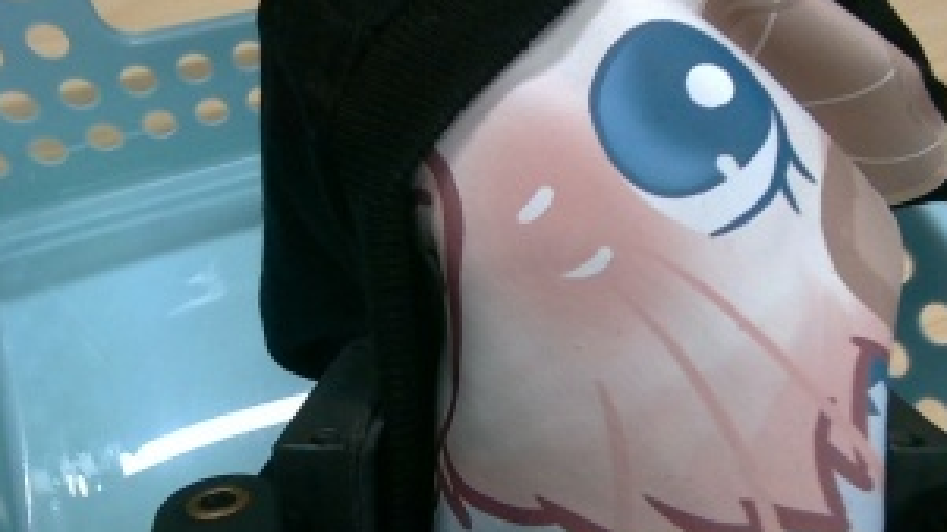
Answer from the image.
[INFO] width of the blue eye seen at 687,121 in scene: 2.0 cm.
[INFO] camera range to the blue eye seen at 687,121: 6.2 cm.
